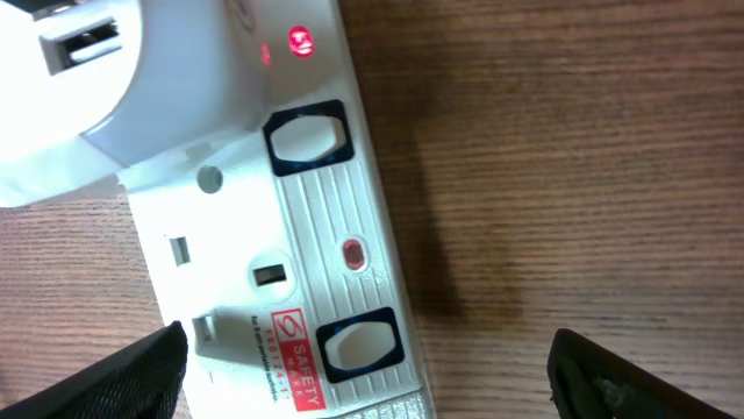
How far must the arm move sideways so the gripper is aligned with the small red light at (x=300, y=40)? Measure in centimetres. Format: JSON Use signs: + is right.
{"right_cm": -1.6}
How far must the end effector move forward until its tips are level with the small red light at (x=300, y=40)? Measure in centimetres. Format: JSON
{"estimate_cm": 2.8}
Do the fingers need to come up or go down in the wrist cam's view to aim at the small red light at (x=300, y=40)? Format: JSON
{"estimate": "up"}
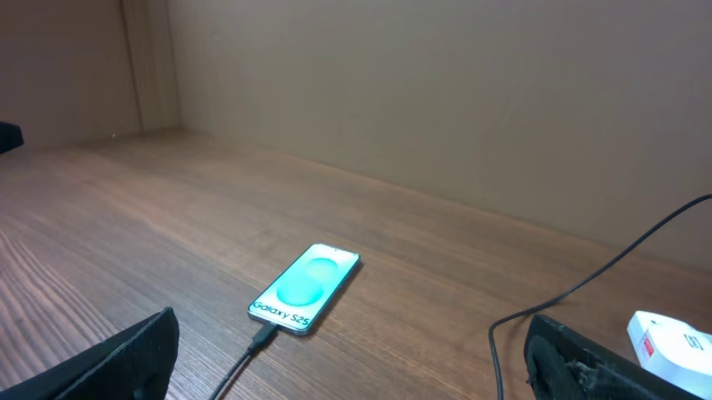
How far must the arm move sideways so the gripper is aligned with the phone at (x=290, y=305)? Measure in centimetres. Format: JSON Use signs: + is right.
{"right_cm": -6.4}
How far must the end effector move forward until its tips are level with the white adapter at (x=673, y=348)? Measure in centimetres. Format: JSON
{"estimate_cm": 16.0}
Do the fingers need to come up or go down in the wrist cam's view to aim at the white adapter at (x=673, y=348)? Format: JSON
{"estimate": "down"}
